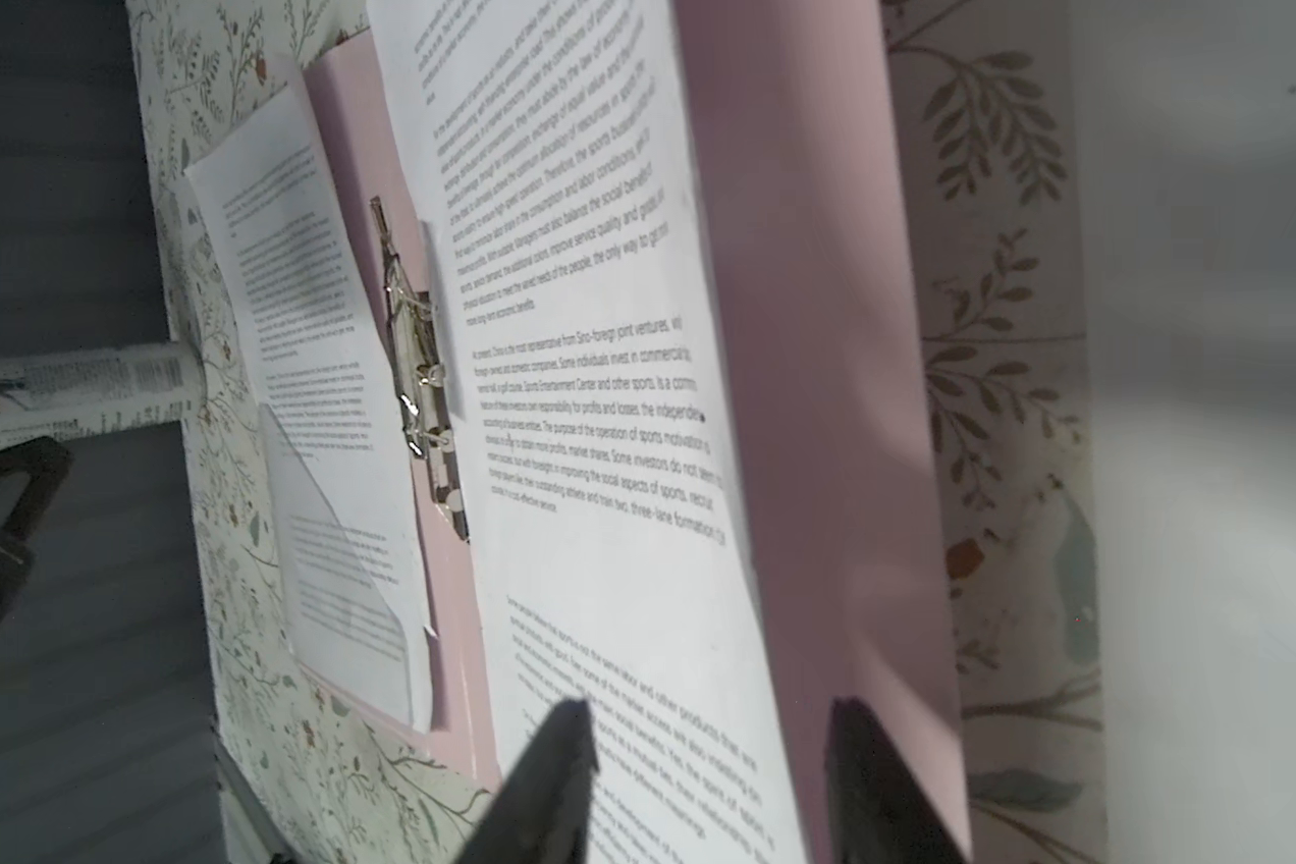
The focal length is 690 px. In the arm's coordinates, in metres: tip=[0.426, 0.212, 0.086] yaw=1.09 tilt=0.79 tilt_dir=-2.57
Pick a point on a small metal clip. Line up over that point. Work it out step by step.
Small metal clip: pixel (411, 307)
Spot straight below the gripper: (926, 561)
Gap right in the image ≈ -0.218 m
Gap up in the image ≈ 0.045 m
Image right, in the arm's axes = (cos(yaw), sin(yaw)) = (cos(1.09), sin(1.09)) = (0.462, 0.887)
Image up, in the arm's axes = (-sin(yaw), cos(yaw)) = (-0.887, 0.462)
Move = gap right × image right + gap up × image up = -0.218 × (0.462, 0.887) + 0.045 × (-0.887, 0.462) = (-0.141, -0.173) m
New position = tip + move = (0.426, 0.212) + (-0.141, -0.173) = (0.285, 0.039) m
Distance to move = √((-0.141)² + (-0.173)²) = 0.223 m
Lined up before moving (within 0.02 m)? 0.223 ≥ 0.02, so no
